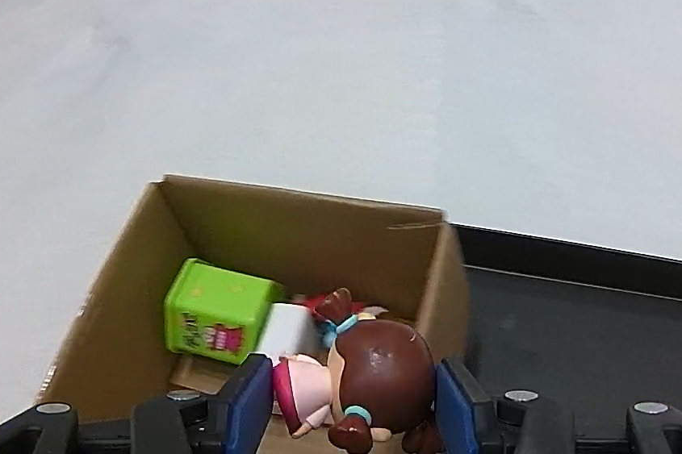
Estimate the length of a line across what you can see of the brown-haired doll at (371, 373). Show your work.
Physical size ≈ 2.2 cm
Opposite edges: (332, 378), (434, 367)
Apparent size = √((434 − 332)² + (378 − 367)²) = 103 px
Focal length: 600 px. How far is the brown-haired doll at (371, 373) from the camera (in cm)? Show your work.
Depth = focal length × physical size ÷ apparent size = 600 × 2.2 ÷ 103 = 12.8 cm
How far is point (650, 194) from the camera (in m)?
0.363
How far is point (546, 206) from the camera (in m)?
0.374
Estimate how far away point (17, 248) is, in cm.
42.9
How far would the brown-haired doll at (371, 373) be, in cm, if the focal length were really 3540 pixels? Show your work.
Depth = focal length × physical size ÷ apparent size = 3540 × 2.2 ÷ 103 = 75.6 cm
